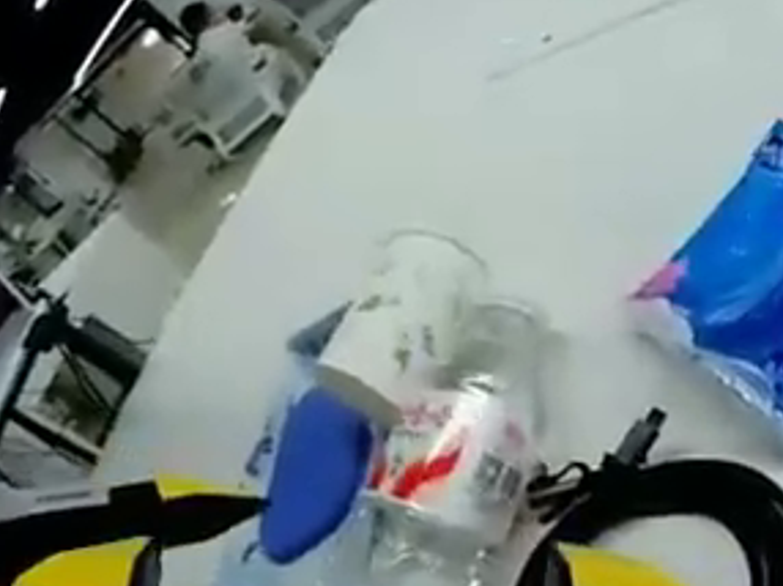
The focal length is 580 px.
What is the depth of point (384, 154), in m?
0.55
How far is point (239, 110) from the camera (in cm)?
291.0
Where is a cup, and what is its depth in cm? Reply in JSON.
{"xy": [392, 340], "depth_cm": 25.7}
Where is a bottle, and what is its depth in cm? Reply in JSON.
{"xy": [447, 477], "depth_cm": 20.1}
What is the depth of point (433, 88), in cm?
56.1
